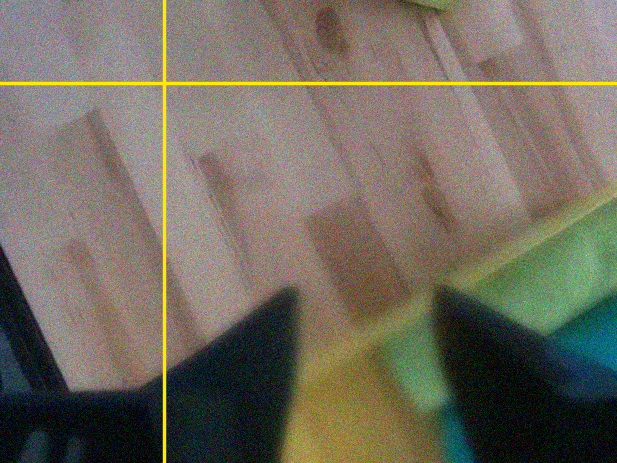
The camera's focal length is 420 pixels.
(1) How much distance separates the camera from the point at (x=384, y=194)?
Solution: 26.0 centimeters.
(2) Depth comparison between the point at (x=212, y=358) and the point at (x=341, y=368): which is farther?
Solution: The point at (x=341, y=368).
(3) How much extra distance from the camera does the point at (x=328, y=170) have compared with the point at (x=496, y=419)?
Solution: 19.1 centimeters.
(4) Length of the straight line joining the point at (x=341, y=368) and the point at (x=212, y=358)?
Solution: 20.5 centimeters.
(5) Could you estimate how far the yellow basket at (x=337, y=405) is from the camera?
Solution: 26.0 centimeters.
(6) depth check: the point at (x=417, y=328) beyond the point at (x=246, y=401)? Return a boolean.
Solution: True
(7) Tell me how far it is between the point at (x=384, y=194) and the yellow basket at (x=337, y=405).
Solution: 13.6 centimeters.
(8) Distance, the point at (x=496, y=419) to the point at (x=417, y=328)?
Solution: 14.5 centimeters.
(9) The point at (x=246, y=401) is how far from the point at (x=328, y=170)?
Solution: 21.2 centimeters.
